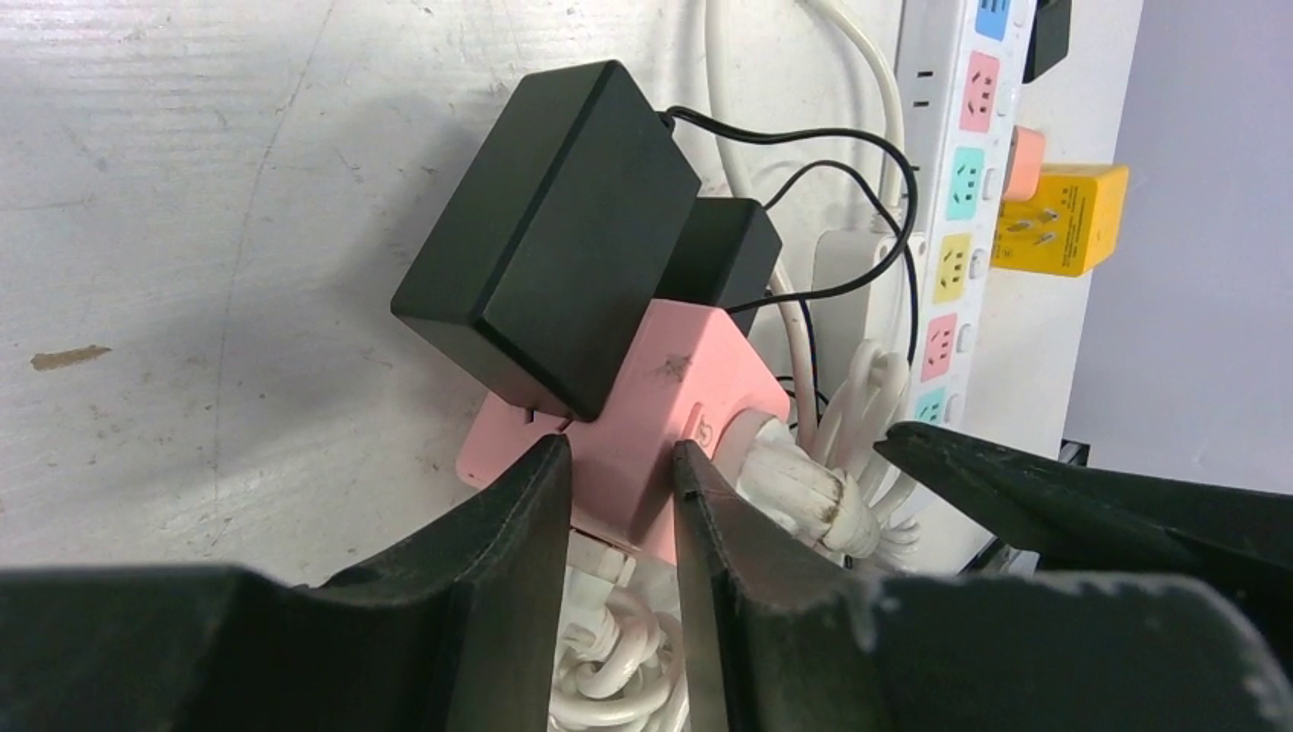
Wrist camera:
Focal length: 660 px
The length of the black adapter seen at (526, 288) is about 3.0 inches.
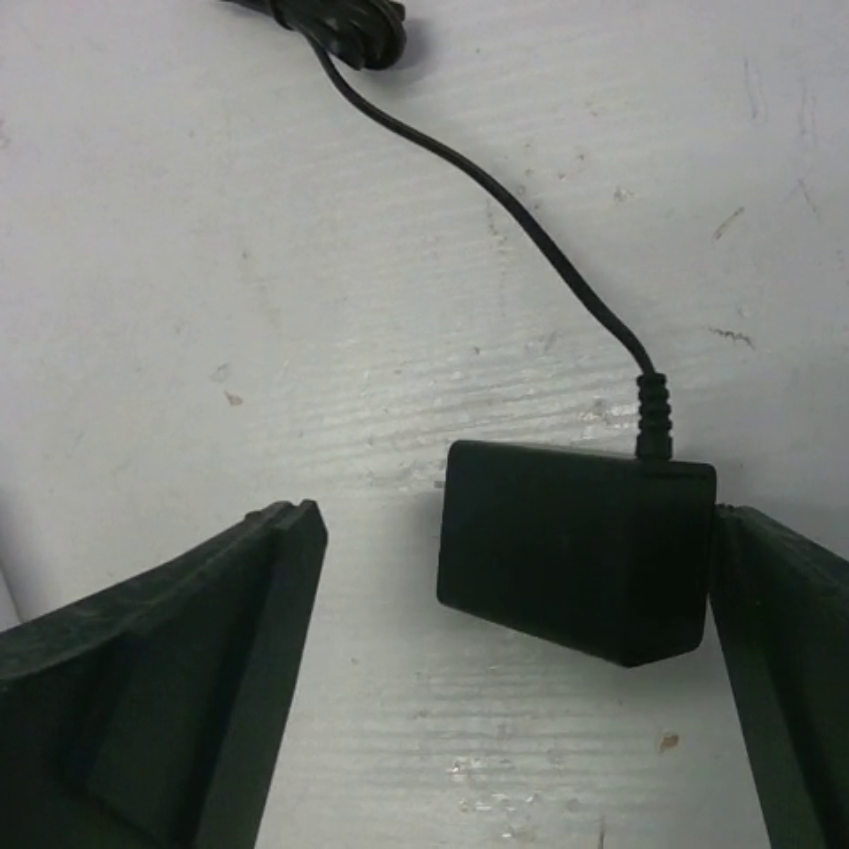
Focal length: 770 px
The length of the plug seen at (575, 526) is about 2.1 inches.
